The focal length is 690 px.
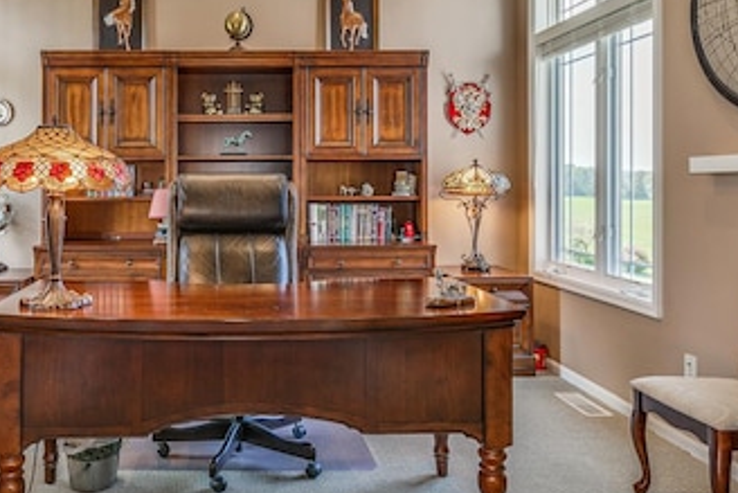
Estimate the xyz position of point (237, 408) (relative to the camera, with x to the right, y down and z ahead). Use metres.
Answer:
(-0.41, 0.49, 2.14)

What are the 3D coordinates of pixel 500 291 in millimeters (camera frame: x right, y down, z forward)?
(769, 255, 4416)

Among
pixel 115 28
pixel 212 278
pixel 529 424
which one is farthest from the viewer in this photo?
pixel 115 28

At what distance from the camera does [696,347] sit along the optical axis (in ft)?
10.8

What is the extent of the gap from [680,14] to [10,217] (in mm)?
3964

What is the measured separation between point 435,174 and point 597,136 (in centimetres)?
116

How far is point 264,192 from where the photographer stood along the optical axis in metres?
2.99

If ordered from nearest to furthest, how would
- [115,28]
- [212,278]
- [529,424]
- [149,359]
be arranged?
[149,359], [212,278], [529,424], [115,28]

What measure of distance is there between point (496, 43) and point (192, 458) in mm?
3403

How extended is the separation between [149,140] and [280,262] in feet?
5.37

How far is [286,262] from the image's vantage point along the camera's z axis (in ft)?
10.1

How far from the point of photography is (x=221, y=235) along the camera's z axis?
9.93 feet

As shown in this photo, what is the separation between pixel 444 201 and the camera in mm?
4867

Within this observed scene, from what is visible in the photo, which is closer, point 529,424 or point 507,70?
point 529,424

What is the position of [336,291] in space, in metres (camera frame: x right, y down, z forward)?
(-0.13, 0.16, 2.57)

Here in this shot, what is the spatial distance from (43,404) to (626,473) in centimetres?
230

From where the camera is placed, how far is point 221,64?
4239 mm

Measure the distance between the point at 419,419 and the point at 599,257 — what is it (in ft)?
7.35

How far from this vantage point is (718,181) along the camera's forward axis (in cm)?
307

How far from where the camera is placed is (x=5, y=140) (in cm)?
428

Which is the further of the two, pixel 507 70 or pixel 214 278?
pixel 507 70

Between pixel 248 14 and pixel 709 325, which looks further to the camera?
pixel 248 14

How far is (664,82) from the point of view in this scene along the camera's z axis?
10.9 ft
